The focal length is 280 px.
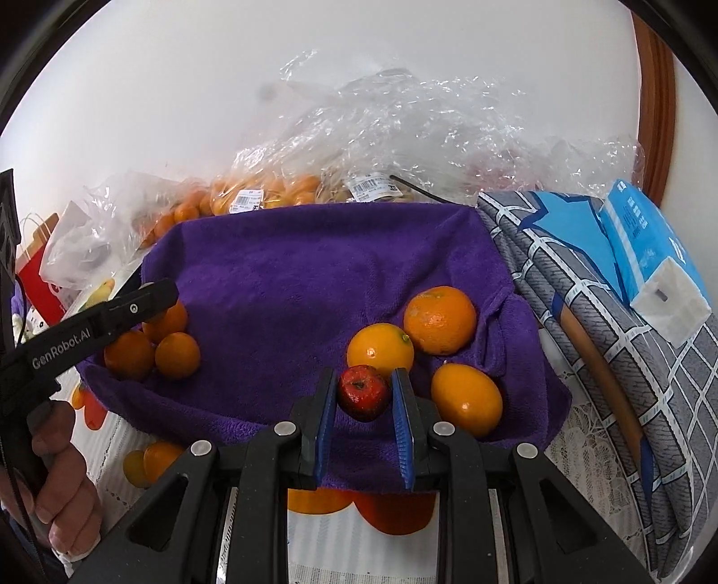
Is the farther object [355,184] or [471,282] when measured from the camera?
[355,184]

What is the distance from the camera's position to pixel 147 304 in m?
0.124

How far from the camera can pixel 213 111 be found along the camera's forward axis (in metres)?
0.308

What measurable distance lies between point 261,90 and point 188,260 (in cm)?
27.0

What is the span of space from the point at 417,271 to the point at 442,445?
0.147 m

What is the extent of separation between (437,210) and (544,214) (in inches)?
3.76

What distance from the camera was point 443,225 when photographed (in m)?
0.217

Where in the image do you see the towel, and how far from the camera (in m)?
(314,279), 0.216 m

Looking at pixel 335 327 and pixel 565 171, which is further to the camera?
pixel 565 171

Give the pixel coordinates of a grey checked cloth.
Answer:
(628, 360)

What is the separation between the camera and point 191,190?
344 millimetres

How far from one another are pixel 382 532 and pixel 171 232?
338mm

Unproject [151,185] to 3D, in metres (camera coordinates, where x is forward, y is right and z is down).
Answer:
(0.269, -0.294, -0.166)

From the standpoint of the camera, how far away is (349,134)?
11.94 inches

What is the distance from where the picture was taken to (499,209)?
18.6cm

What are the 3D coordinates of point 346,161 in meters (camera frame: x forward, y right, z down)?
(0.303, -0.022, -0.176)

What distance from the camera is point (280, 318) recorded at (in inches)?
7.47

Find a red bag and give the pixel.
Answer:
(36, 281)

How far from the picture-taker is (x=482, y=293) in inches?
6.34

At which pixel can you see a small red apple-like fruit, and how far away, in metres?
(364,392), 0.105 metres

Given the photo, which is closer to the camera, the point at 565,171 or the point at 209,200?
the point at 565,171
